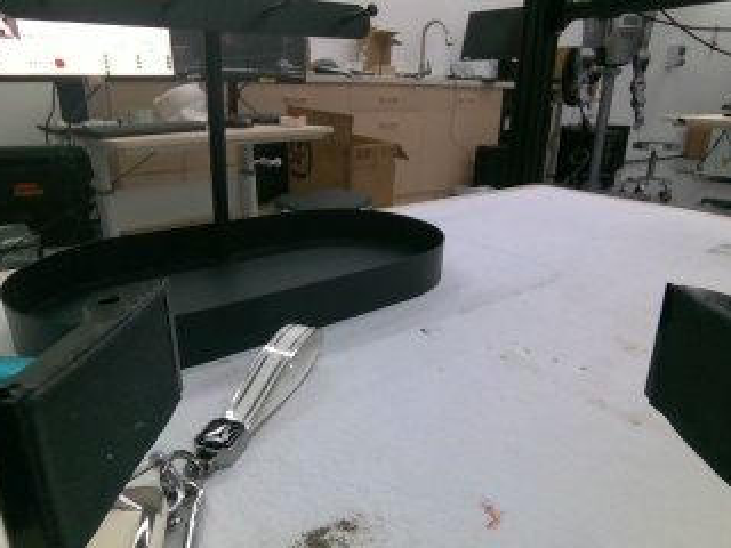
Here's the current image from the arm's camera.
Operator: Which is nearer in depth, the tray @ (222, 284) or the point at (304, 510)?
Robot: The point at (304, 510)
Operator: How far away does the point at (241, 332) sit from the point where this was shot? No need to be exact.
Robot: Roughly 26 centimetres
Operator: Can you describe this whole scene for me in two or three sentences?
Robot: A gripper's two dark jaws frame a white tabletop, where a keychain with a pale strap and shiny metal clasp lies beside a black oval tray with a post rising from it. Behind it is a lab-like room with a desk, screens, cardboard boxes and wooden cabinets with a sink tap. Part of a robot or mechanical figure stands at the upper right.
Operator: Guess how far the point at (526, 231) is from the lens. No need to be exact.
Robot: Roughly 51 centimetres
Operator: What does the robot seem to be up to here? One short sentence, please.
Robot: It seems to be reaching for the keychain on the table, perhaps to hang it on the black stand.
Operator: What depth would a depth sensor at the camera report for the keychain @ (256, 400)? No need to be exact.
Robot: Roughly 22 centimetres
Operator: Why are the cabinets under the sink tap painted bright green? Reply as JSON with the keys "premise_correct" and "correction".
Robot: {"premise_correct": false, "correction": "The cabinets under the tap are not bright green; they are a light brown, wood-like colour."}
